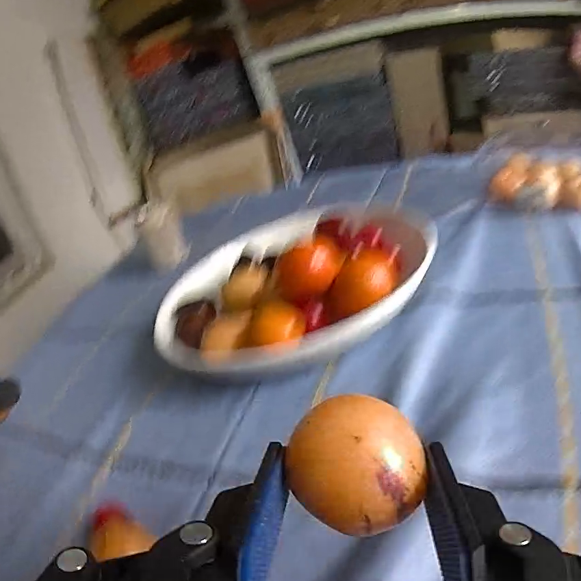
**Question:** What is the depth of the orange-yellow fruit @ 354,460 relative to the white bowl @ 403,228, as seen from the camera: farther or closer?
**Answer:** Closer

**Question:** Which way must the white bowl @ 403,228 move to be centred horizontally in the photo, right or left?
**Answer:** Left

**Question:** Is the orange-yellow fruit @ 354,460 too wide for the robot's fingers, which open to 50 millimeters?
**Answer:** No

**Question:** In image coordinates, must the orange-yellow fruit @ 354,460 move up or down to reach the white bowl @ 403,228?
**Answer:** Up

